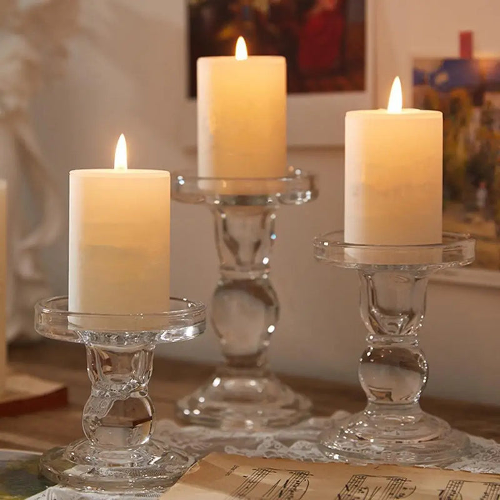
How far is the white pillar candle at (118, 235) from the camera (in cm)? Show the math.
Edge pixels: (121, 134), (120, 314)
True size ≈ 9.2 cm
Apparent size = √((121 - 120)² + (314 - 134)²) = 180 px
Focal length ≈ 2160 px
Distance = focal length · true size / apparent size = 2160 · 9.2 / 180 = 110.4 cm
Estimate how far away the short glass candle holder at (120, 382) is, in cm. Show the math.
Edge pixels: (128, 314), (128, 492)
True size ≈ 9.2 cm
Apparent size = 492 - 314 = 178 px
Distance = focal length · true size / apparent size = 2160 · 9.2 / 178 = 111.6 cm
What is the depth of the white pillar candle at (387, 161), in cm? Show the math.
Edge pixels: (395, 77), (395, 245)
True size ≈ 8.9 cm
Apparent size = 245 - 77 = 168 px
Distance = focal length · true size / apparent size = 2160 · 8.9 / 168 = 114.4 cm
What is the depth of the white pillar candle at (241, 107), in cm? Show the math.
Edge pixels: (240, 37), (240, 178)
True size ≈ 8.1 cm
Apparent size = 178 - 37 = 141 px
Distance = focal length · true size / apparent size = 2160 · 8.1 / 141 = 124.1 cm
